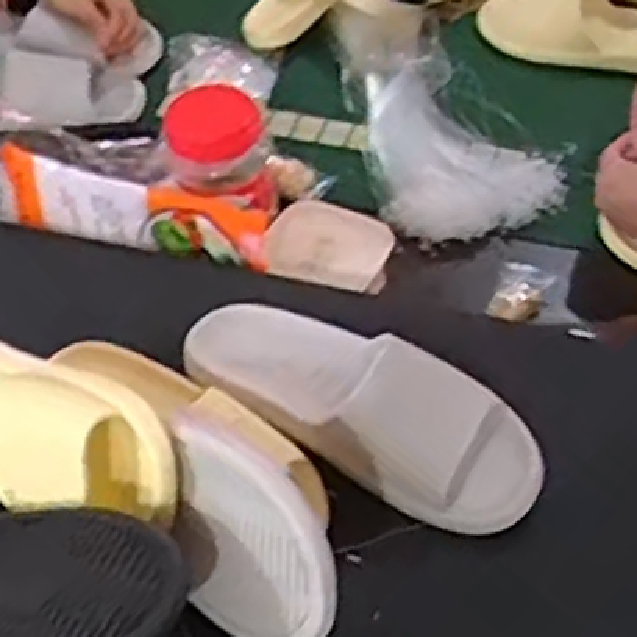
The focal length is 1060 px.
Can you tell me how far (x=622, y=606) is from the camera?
693mm

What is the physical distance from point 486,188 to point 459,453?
0.425m

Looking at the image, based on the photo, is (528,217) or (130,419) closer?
(130,419)

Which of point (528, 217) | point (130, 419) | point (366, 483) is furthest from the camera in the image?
point (528, 217)

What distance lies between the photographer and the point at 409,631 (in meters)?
0.687

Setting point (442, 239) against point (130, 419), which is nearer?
point (130, 419)

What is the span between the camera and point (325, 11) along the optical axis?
51.50 inches

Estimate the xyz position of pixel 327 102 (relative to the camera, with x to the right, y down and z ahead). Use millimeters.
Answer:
(12, -249, 1256)

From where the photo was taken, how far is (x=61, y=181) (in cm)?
93.5

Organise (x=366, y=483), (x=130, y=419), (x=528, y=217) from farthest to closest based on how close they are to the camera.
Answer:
(x=528, y=217) > (x=366, y=483) > (x=130, y=419)

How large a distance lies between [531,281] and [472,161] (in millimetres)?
180

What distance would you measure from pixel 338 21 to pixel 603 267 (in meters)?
0.479

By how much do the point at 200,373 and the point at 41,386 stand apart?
145 millimetres

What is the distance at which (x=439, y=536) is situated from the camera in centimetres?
70.6

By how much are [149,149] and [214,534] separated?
0.562 m

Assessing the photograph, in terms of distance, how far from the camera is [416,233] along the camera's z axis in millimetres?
1070

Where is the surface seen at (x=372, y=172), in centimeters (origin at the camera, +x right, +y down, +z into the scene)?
(5.9, -15.3, 114.1)

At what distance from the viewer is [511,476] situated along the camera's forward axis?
0.720 m

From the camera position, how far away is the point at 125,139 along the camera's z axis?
1.092m

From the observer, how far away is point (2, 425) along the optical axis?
684mm

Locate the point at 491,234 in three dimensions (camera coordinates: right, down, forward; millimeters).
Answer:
(173, -82, 1059)

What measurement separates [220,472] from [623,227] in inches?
22.07
